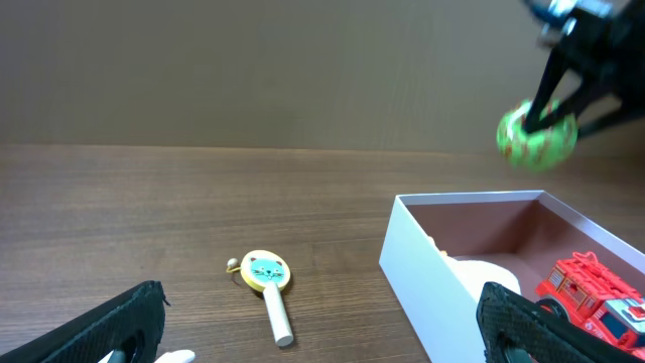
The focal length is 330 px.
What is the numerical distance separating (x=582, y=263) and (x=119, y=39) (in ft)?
2.126

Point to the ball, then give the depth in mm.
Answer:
(536, 133), 307 mm

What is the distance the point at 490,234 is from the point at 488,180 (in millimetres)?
243

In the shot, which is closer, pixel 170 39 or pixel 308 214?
pixel 308 214

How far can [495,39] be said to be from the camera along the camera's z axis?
595 millimetres

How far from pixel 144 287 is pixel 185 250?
0.966 feet

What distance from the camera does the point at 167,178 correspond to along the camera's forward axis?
19.03 inches

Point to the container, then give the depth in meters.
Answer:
(423, 272), 0.289 meters

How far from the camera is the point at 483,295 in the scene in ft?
0.306

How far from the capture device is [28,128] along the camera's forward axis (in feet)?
1.732

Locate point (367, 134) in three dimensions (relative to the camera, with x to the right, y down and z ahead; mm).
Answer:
(86, -94, 648)

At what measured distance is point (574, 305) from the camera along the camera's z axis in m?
0.289

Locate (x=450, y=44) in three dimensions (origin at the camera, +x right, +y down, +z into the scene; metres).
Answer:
(0.229, -0.248, 0.586)

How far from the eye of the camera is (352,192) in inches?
20.09

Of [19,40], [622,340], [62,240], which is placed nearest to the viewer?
[622,340]

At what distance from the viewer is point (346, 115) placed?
61.9cm

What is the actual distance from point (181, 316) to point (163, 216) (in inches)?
6.31

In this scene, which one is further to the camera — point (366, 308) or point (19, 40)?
point (19, 40)

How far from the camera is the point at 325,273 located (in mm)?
350
